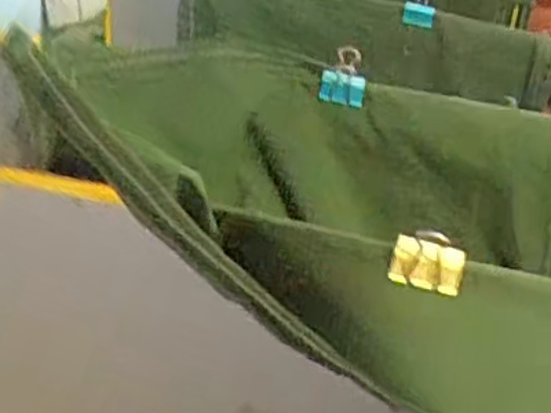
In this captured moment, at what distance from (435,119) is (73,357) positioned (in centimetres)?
30.1

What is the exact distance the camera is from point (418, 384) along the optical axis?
16.25 inches

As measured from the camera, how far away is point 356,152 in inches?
24.55

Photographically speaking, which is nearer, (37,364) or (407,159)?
(37,364)

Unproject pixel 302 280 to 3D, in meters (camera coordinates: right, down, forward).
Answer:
(0.013, 0.037, 0.410)

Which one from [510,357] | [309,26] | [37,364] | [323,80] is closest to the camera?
[510,357]

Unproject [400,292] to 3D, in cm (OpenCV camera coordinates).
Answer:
(6.1, 4.2, 39.8)

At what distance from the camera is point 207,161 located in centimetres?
61.5

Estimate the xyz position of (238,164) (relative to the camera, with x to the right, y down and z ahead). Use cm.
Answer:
(-2.8, -3.2, 62.3)

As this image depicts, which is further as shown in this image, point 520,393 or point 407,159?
point 407,159

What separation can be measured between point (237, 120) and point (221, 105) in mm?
19

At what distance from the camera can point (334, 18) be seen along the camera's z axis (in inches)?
33.67

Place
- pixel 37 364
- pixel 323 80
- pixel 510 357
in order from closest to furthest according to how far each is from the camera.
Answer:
pixel 510 357 < pixel 37 364 < pixel 323 80

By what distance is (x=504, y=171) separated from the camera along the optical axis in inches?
24.39

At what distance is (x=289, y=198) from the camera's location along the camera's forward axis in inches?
25.66

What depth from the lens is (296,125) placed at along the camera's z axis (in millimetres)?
613

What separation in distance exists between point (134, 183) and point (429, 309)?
153mm

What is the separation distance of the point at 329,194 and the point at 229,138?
96 mm

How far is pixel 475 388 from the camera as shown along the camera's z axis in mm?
402

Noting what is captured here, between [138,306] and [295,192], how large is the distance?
0.18 metres

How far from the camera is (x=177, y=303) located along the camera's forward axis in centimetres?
51.0

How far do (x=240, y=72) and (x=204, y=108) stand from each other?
0.04 meters

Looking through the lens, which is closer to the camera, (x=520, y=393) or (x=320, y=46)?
(x=520, y=393)
